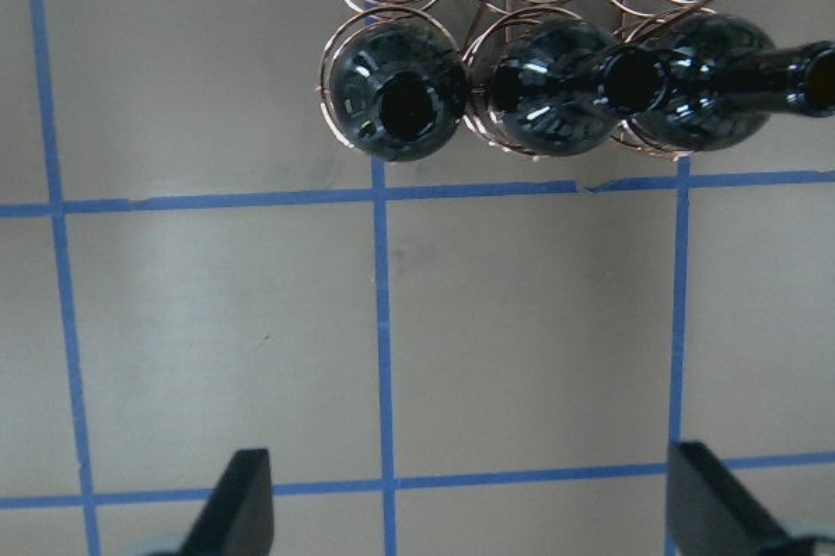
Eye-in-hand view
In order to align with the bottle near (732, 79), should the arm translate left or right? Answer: Right.
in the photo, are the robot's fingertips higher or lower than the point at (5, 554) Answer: Higher.
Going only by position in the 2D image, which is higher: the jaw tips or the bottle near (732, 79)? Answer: The bottle near (732, 79).
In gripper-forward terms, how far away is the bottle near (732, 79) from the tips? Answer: 15.5 centimeters.
